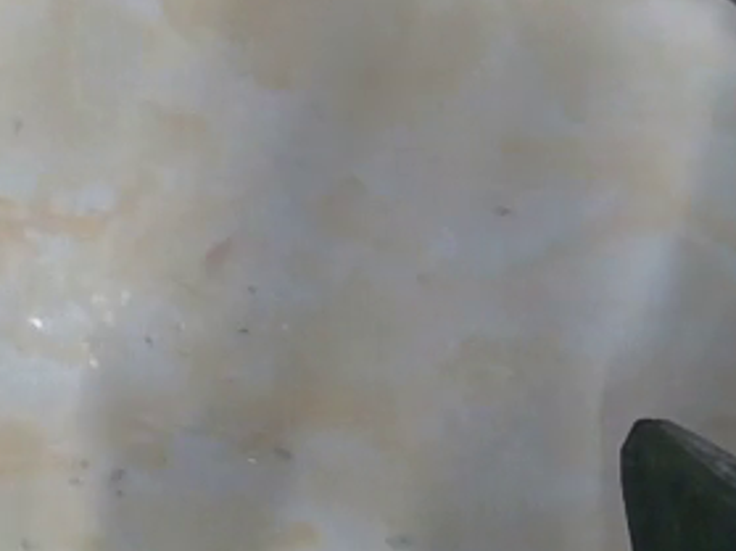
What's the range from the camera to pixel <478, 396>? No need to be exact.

0.17 metres.

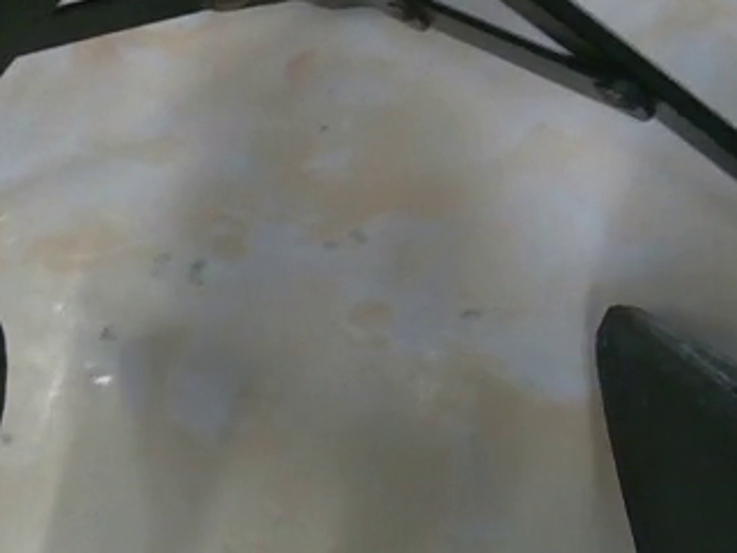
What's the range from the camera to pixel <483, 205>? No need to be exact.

0.16 metres.

